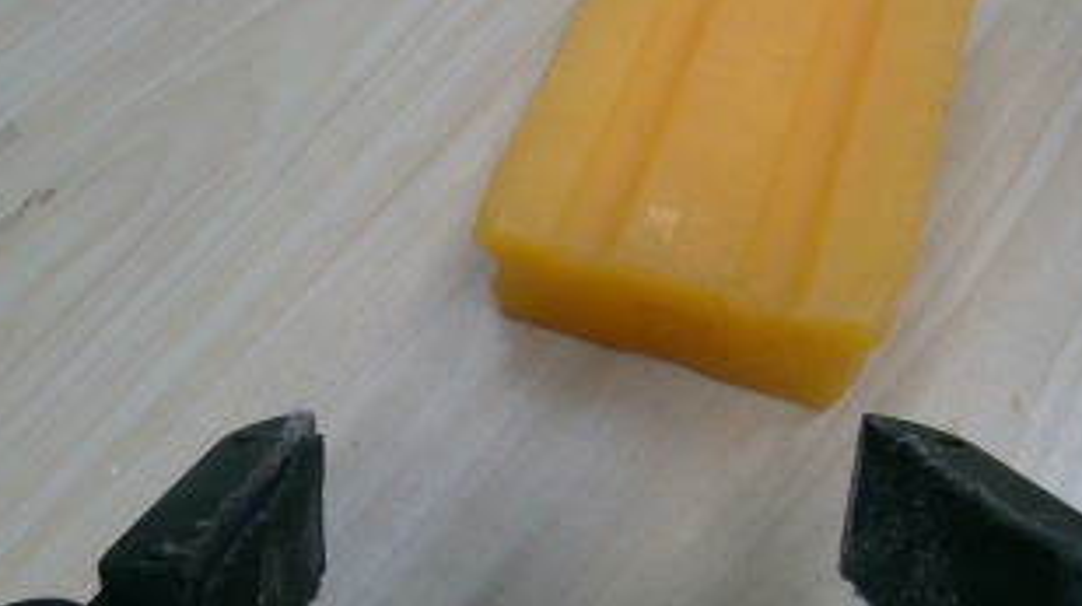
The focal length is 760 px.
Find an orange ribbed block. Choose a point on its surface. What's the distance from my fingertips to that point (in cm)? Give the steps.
Where the fingertips would meet: at (583, 464), depth: about 11.4 cm
Orange ribbed block: at (702, 218), depth: about 12.5 cm
Ahead = object depth - fingertip depth = 12.5 - 11.4 = 1.1 cm
Right of the fingertips: about 2.1 cm
Down from the fingertips: about -4.0 cm
Distance = sqrt(ahead^2 + right^2 + down^2) = sqrt(1.1^2 + 2.1^2 + (-4.0)^2) = 4.6 cm
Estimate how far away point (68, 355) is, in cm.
16.6
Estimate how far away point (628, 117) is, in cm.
13.3
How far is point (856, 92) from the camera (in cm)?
13.1
